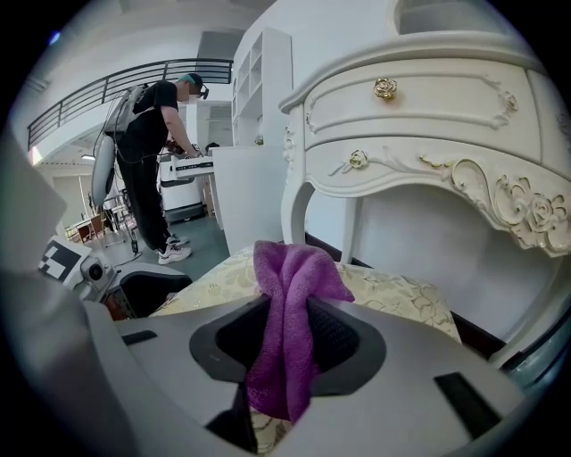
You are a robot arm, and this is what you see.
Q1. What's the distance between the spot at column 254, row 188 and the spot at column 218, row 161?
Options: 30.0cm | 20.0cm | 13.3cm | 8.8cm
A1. 30.0cm

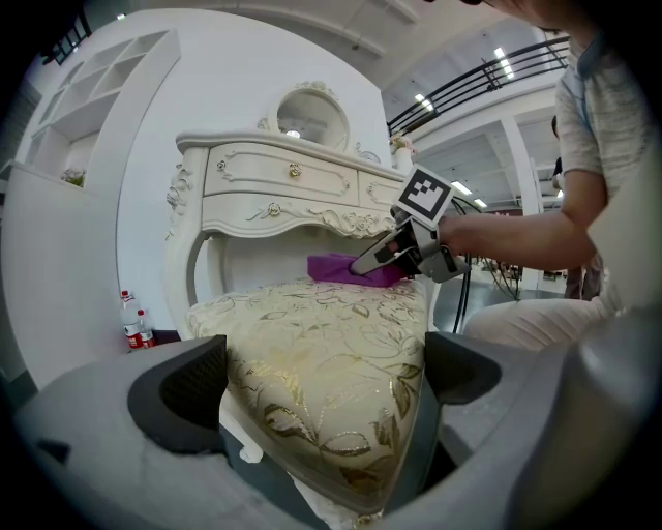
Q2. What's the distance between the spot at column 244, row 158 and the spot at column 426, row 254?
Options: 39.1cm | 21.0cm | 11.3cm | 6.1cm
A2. 39.1cm

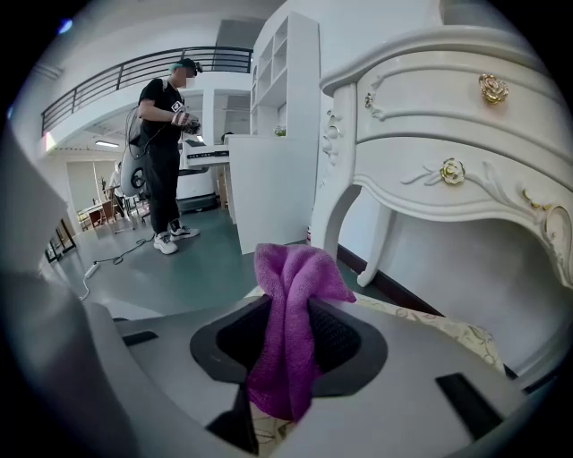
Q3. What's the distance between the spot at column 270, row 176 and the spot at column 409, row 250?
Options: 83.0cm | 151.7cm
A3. 83.0cm

